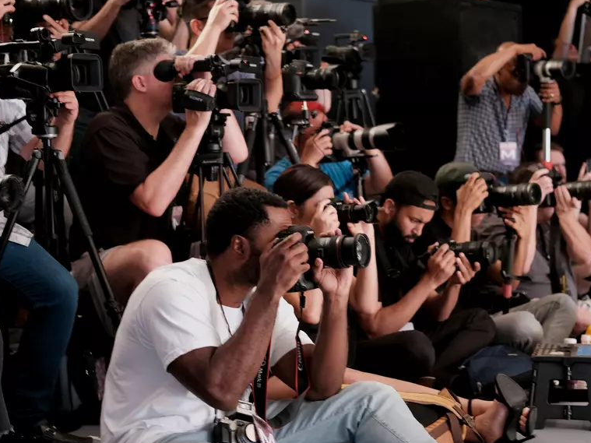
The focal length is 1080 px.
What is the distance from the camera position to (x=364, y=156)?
425cm

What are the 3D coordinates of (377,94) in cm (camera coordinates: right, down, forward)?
(43, -67, 572)

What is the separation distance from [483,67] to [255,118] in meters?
1.46

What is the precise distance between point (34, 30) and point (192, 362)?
4.25 feet

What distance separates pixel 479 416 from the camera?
10.7 feet

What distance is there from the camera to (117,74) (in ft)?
11.4

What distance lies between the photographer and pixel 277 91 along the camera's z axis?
13.2ft

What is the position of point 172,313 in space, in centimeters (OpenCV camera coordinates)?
(-25, 19, 219)

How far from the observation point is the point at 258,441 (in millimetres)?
2290

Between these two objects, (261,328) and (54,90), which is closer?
(261,328)

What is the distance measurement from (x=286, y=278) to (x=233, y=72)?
55.5 inches

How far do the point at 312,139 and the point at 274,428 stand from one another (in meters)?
1.64

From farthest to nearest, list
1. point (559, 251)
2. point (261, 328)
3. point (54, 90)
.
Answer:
point (559, 251)
point (54, 90)
point (261, 328)

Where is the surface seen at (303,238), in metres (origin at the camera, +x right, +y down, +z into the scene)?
(0.02, 0.04, 2.31)

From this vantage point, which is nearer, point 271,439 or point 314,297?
point 271,439

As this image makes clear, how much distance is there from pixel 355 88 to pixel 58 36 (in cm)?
180

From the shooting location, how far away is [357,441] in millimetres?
2508

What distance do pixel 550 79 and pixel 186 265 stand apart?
3.05m

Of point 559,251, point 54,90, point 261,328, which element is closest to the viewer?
point 261,328

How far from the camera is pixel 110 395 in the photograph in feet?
7.49

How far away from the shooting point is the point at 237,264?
2.35 m

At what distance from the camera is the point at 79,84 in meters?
2.98

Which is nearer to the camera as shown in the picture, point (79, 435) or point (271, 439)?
point (271, 439)
